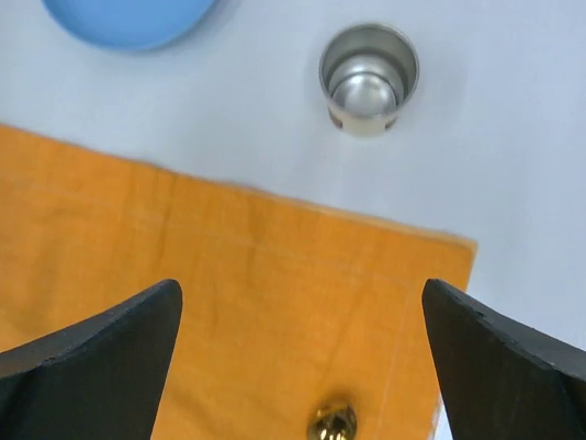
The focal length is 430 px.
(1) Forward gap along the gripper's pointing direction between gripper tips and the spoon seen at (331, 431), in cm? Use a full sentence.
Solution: The axial distance from the jaws to the spoon seen at (331, 431) is 2.3 cm.
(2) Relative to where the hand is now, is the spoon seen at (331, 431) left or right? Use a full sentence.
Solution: In the photo, the spoon seen at (331, 431) is found to the right of the gripper.
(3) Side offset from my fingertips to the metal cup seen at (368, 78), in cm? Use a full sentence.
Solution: The horizontal offset in the image from the tool tip to the metal cup seen at (368, 78) is 5.9 cm to the right.
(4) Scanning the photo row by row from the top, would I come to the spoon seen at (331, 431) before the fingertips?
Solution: No.
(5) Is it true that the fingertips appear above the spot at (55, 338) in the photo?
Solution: Yes.
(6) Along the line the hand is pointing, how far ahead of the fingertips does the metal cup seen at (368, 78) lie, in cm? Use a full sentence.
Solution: For the fingertips to be even with the metal cup seen at (368, 78), the arm must advance 29.4 cm.
